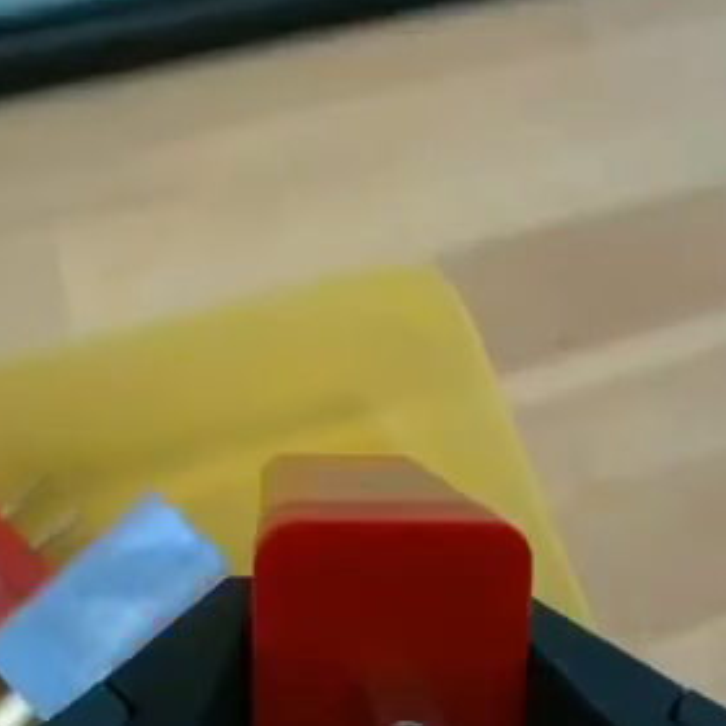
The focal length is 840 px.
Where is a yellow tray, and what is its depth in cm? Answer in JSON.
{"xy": [304, 385], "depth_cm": 26.7}
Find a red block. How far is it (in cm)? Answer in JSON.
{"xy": [387, 592], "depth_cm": 8.3}
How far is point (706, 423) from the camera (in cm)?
27.5
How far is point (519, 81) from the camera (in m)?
0.311
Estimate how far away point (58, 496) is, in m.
0.249
